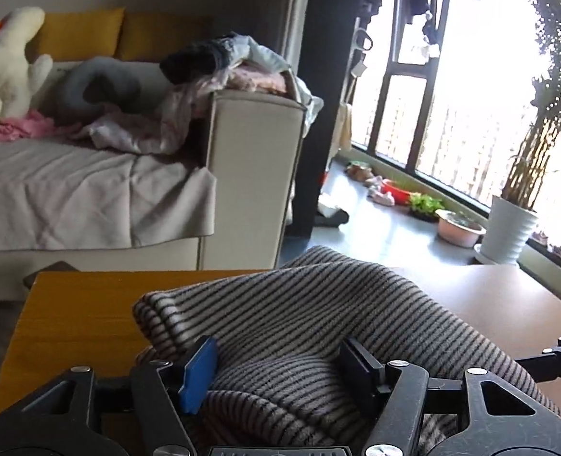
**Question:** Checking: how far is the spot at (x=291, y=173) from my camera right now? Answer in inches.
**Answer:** Approx. 37.1 inches.

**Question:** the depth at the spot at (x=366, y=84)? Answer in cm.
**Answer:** Approx. 368.1 centimetres.

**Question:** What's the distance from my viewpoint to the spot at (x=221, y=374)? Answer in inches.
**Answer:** Approx. 4.9 inches.

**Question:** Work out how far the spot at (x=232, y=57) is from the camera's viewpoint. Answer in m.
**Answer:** Approx. 0.803 metres.

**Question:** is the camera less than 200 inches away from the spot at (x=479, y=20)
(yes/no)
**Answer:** Yes.

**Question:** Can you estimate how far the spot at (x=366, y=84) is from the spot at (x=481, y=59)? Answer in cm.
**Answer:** Approx. 163.5 centimetres.

